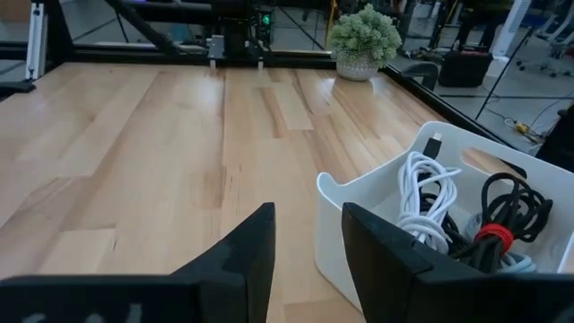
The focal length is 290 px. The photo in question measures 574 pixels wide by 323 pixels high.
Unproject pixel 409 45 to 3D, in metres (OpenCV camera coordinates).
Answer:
(1.901, -1.793, 4.408)

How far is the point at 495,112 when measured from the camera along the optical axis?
289.5 cm

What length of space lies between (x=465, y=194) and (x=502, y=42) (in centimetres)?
421.4

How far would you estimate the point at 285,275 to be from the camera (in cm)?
23.0

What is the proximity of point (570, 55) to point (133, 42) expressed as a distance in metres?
5.772

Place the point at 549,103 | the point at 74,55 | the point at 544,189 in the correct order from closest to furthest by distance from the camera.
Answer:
the point at 544,189
the point at 74,55
the point at 549,103

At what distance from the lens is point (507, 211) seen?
0.239 metres

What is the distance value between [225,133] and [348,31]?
1.146 ft

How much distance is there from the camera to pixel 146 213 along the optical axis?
0.269 metres

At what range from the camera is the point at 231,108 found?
470 mm

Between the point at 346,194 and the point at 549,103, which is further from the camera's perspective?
the point at 549,103

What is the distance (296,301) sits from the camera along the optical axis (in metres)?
0.213

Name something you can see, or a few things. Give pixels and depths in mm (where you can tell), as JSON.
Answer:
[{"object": "white cable", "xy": [421, 192]}, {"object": "red tie", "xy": [498, 231]}, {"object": "tray wall", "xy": [333, 231], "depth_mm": 194}]

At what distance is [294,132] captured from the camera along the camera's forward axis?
0.424 m

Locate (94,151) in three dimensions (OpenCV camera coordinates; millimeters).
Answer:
(-224, -14, 339)

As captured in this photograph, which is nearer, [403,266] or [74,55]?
[403,266]

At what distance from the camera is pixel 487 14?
11.010 ft

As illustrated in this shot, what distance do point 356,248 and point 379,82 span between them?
0.618 m
